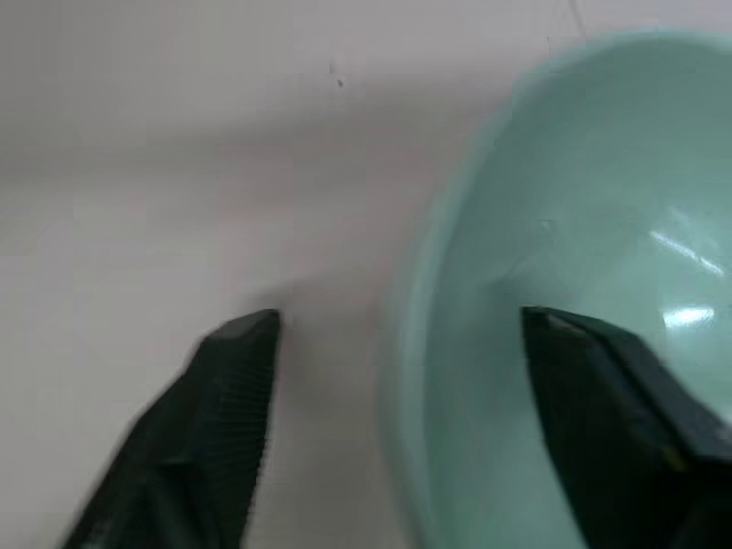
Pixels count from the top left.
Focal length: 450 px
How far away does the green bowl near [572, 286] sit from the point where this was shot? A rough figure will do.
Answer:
12 cm.
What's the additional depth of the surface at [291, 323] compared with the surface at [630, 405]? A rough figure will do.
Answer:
That's about 4 cm.
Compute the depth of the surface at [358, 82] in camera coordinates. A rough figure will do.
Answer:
It's about 13 cm away.
